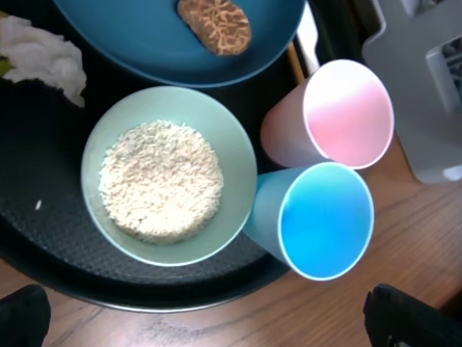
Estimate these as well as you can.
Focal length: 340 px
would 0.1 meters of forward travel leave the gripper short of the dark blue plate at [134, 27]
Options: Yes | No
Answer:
Yes
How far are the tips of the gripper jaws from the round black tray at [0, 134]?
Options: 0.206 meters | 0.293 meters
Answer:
0.206 meters
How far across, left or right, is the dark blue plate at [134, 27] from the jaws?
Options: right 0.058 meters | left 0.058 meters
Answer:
left 0.058 meters
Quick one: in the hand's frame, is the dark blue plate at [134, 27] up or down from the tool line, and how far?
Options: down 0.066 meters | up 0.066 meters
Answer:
up 0.066 meters
